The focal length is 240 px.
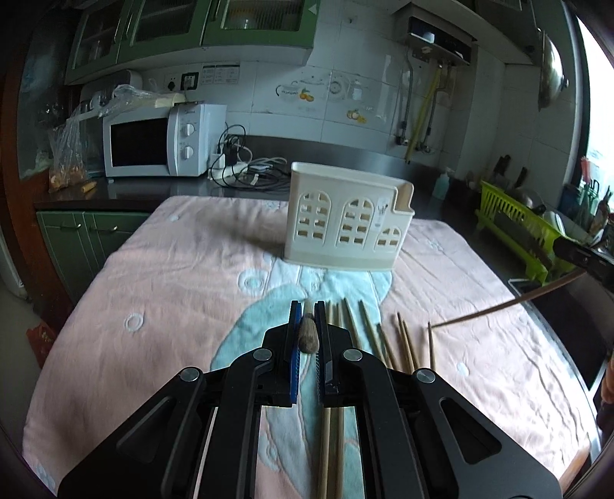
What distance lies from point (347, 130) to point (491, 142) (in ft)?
2.599

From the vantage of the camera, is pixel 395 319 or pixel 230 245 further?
pixel 230 245

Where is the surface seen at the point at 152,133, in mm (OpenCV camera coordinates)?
(-518, -380, 585)

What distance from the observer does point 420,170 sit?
43.39 inches

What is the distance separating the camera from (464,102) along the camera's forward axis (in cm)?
81.8

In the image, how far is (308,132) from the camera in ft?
3.233

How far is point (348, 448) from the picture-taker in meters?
0.148

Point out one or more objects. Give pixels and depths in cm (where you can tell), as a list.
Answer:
- wooden chopstick (308,336)
- white microwave (154,140): 60.0 cm
- cream utensil holder (347,223): 33.2 cm

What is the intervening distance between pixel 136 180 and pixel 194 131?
0.286 m

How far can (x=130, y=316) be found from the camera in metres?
0.216

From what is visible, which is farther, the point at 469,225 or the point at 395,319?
the point at 469,225

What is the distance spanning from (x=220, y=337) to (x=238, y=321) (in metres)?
0.031

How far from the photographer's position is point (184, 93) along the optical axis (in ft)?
2.619

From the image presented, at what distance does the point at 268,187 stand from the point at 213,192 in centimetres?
17.1

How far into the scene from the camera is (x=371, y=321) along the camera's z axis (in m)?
0.284

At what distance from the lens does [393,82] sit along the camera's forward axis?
0.866m

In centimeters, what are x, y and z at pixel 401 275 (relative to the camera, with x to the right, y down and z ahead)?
(15.6, 4.7, 38.0)

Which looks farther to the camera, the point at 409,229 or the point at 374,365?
the point at 409,229
